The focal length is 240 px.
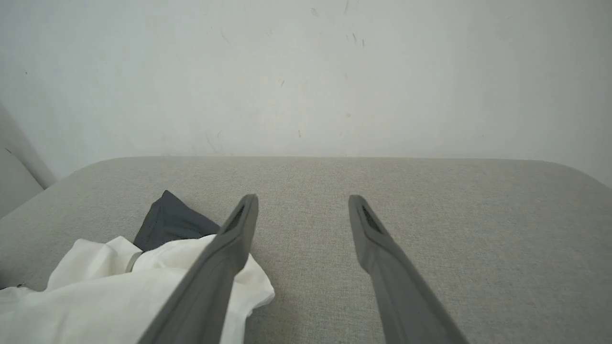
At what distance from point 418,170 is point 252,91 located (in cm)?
41.4

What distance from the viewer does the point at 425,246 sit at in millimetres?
261

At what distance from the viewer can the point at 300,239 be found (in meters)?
0.280

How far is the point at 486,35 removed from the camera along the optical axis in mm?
439

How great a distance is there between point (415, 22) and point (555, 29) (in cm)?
26.5

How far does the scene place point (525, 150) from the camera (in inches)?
21.84

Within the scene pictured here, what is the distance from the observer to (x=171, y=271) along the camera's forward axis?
18.3 centimetres

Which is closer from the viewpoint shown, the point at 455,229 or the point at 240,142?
the point at 455,229

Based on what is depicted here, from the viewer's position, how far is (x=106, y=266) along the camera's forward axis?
215 mm

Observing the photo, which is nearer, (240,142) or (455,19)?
(455,19)

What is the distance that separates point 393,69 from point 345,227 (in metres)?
0.383

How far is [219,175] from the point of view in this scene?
43.1cm

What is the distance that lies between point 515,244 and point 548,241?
0.043 m

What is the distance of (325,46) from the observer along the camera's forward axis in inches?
19.51

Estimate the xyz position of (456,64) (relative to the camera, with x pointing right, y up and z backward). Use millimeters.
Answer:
(316, 222, -477)

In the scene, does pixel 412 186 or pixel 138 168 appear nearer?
pixel 412 186

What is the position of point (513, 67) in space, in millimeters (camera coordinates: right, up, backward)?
(429, 214, -461)
